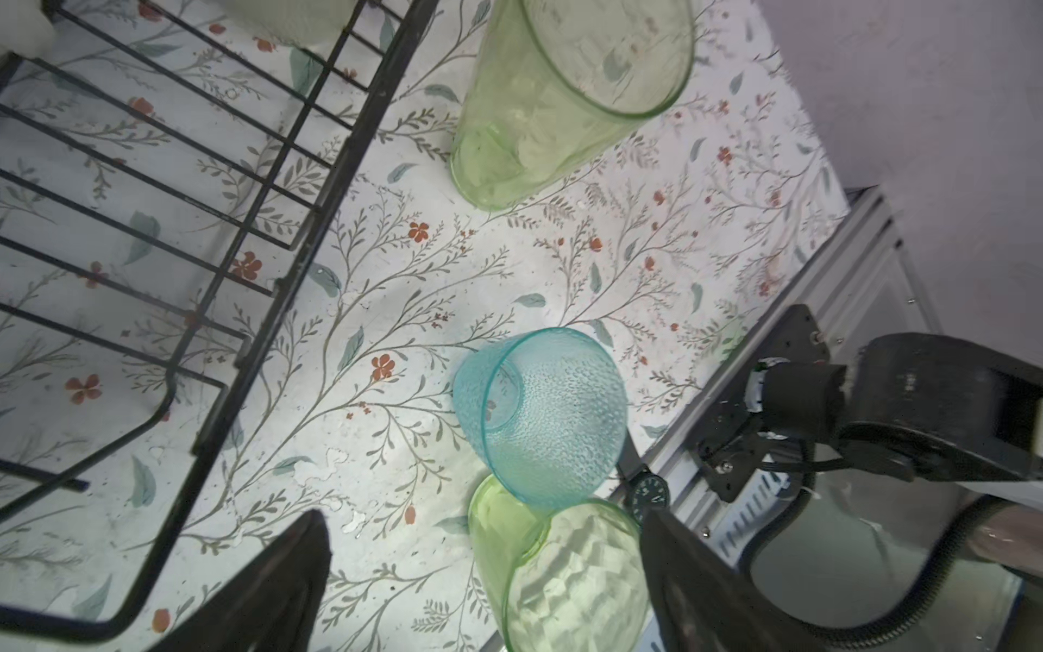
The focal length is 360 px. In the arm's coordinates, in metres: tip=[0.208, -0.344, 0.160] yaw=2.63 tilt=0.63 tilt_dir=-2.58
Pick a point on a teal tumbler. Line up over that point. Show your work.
Teal tumbler: at (523, 399)
Going straight down, the gripper lands at: (408, 425)
Offset right in the image ≈ 0.077 m
Offset up in the image ≈ 0.014 m
Image right, in the arm's axes = (cos(yaw), sin(yaw)) = (cos(2.63), sin(2.63)) = (-0.872, 0.490)
Image up, in the arm's axes = (-sin(yaw), cos(yaw)) = (-0.490, -0.872)
Move = offset right * image right + offset up * image up = 0.077 * (-0.872, 0.490) + 0.014 * (-0.490, -0.872) = (-0.074, 0.026) m
New position = tip + move = (0.208, -0.344) + (-0.074, 0.026) = (0.134, -0.318) m
Distance to move = sqrt((-0.074)^2 + 0.026^2) = 0.078 m
Already lined up (within 0.02 m)? 0.078 >= 0.02, so no
